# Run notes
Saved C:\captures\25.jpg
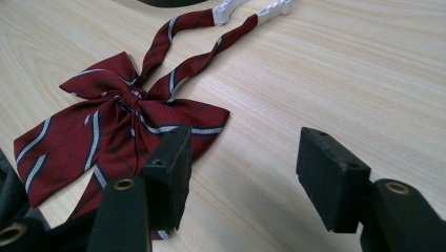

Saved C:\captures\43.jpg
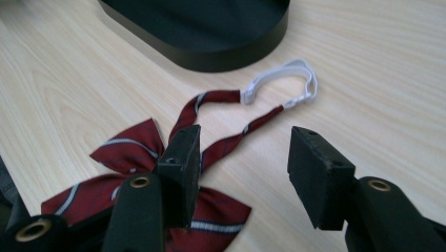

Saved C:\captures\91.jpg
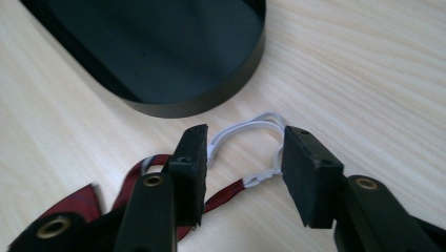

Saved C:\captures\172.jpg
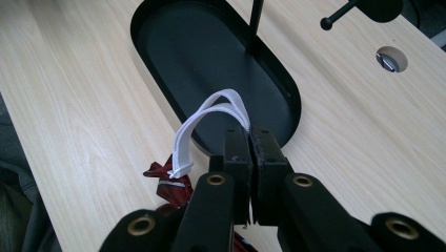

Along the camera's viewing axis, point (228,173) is 76 millimeters out.
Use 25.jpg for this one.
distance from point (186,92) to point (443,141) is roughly 154 millimeters
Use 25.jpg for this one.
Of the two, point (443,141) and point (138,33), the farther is point (138,33).
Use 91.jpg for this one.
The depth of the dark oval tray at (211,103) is 174 millimeters.
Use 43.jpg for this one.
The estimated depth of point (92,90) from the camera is 247 millimeters.
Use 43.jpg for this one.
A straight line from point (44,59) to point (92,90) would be 104 millimeters long.
